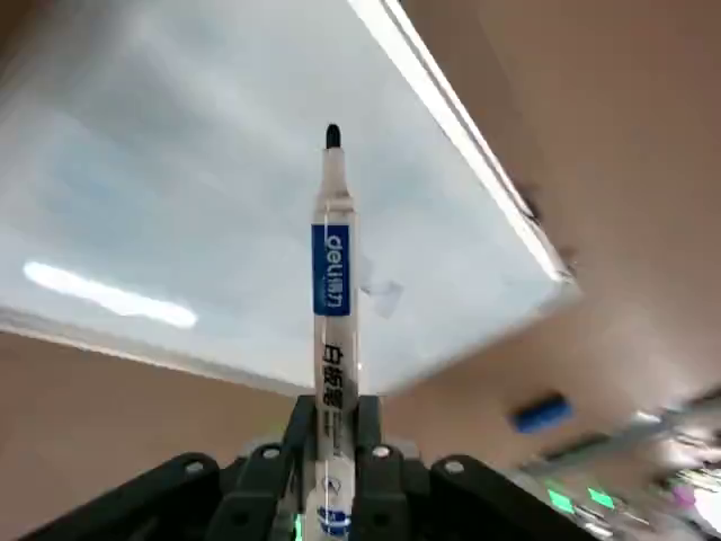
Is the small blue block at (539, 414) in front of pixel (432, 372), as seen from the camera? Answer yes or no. No
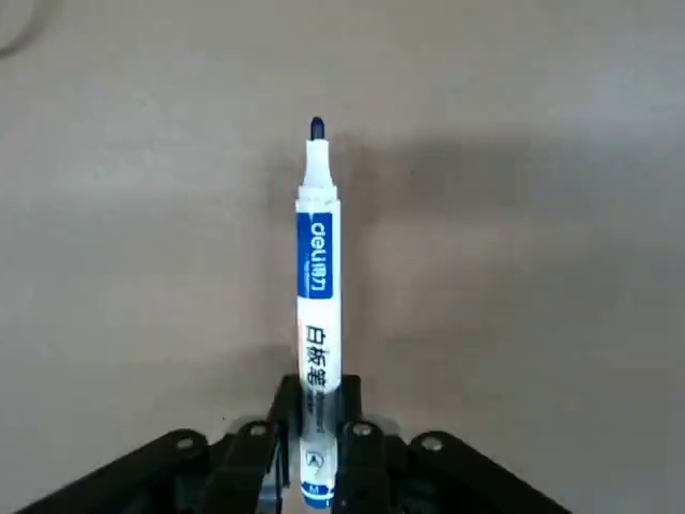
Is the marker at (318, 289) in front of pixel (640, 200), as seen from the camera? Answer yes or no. Yes
